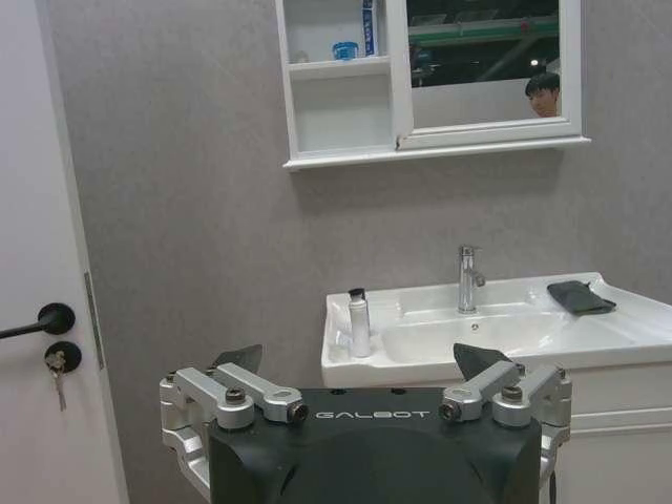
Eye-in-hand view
Measured from the camera, the farther of pixel x=594, y=258 and pixel x=47, y=196 is pixel x=594, y=258.
In this image, the depth of pixel x=341, y=351 is roughly 84.5 cm.
In the real scene, pixel x=47, y=196 and pixel x=341, y=351 are separated by 57.3 cm, point to point.
